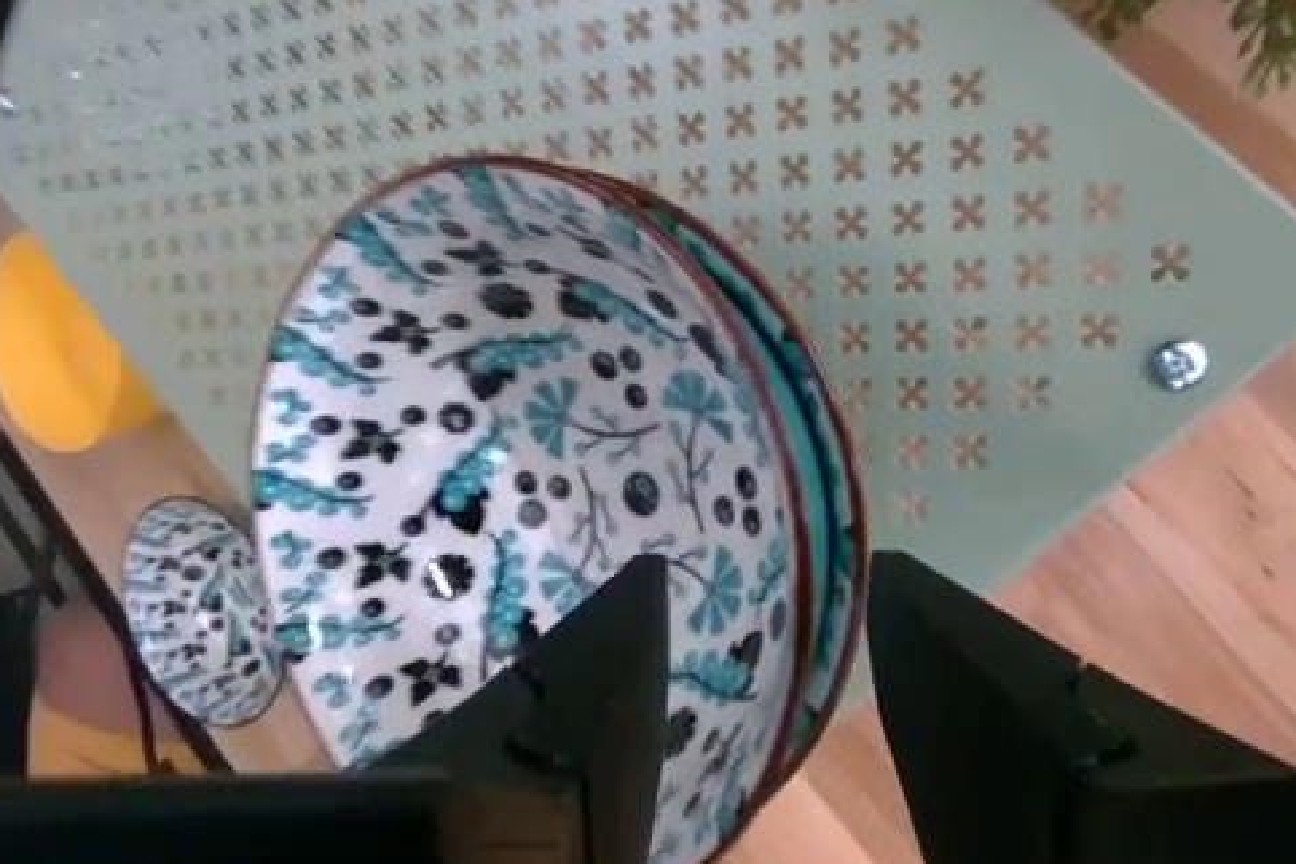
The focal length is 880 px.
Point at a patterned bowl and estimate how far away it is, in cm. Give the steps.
Pixel: (199, 610)
Edge pixels: (173, 500), (223, 725)
Apparent span = √((223 - 173)² + (725 - 500)²) = 230 px
True span ≈ 11.8 cm
Distance = focal length × true span / apparent span = 880 × 11.8 / 230 = 45.1 cm
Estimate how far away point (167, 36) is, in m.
0.25
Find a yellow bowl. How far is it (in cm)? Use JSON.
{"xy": [73, 393], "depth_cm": 51.3}
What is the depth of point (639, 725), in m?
0.08
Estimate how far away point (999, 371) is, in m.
0.16
